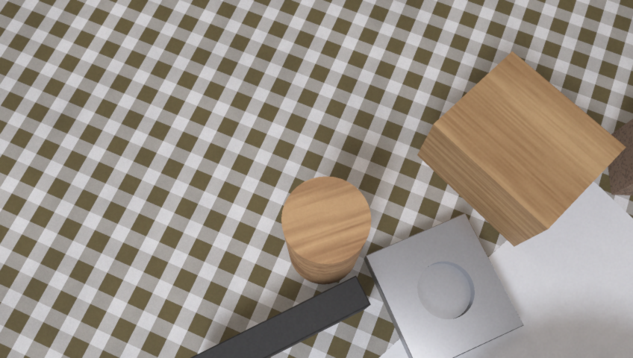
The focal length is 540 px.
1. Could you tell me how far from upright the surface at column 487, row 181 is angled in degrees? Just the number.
0
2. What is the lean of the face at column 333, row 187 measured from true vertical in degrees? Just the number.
90
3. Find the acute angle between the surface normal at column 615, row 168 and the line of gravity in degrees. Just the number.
90
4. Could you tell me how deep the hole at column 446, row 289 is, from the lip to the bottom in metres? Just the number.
0.01
